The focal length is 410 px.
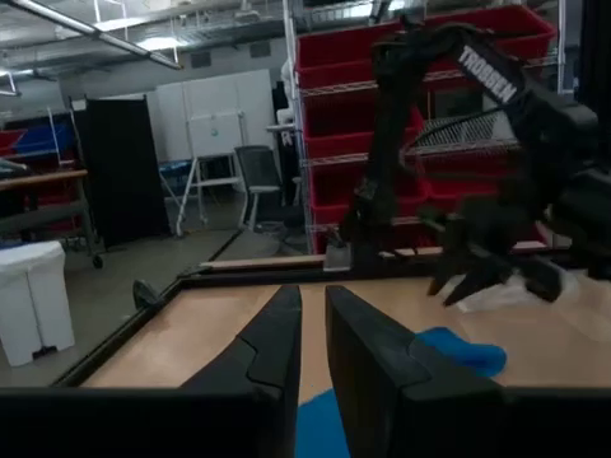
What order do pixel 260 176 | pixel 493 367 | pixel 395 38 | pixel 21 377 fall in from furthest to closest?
pixel 260 176 > pixel 21 377 > pixel 395 38 > pixel 493 367

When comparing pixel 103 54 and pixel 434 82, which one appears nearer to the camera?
pixel 434 82

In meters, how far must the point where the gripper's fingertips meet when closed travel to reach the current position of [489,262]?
0.439

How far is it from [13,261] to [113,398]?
2484mm

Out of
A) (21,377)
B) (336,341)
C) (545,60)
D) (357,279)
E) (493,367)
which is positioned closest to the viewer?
(336,341)

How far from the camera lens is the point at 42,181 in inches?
129.83

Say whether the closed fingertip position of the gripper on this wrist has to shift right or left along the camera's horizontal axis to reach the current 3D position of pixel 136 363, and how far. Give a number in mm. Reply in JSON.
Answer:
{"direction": "left", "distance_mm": 227}

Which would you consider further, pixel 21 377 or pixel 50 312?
pixel 50 312

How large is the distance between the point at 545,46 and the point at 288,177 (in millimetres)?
1972

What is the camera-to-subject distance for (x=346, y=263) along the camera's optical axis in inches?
30.70

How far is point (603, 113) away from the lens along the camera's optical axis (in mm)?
635

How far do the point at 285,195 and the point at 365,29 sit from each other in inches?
60.50

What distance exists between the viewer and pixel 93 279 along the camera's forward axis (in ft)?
11.134

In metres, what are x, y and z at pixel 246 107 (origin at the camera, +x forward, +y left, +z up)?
(4.730, 0.690, 1.401)

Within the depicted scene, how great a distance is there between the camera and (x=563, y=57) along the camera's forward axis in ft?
5.832

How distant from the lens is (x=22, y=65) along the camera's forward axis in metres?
4.821

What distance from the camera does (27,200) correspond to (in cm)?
344.3

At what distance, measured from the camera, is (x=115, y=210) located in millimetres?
4323

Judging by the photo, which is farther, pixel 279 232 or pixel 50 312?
pixel 279 232

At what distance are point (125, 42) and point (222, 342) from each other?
4.890 m

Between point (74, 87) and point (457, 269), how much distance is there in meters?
5.970

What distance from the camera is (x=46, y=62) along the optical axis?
4858mm

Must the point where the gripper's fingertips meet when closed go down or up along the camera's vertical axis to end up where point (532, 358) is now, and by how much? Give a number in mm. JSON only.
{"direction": "down", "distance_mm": 122}

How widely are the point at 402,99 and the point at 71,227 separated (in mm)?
4113

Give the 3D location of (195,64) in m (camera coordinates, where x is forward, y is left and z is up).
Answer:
(5.105, 1.391, 2.075)

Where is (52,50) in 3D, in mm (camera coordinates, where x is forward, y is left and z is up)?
(4739, 3049, 2160)

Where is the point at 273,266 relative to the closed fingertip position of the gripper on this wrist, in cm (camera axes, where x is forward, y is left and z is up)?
(74.6, 7.1, -5.8)
